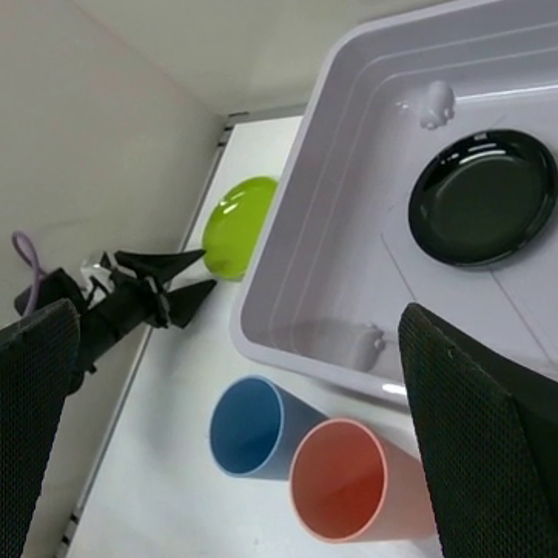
Reading the picture like a line of English text, which of the blue cup at <258, 427> or the coral-pink cup at <358, 487> would you reach last?
A) the blue cup B) the coral-pink cup
Answer: B)
Which piece, right or left, would the blue cup at <258, 427> land in if the picture were sliced top to bottom at a point between the blue cup at <258, 427> and the coral-pink cup at <358, 487>?
A) left B) right
Answer: A)
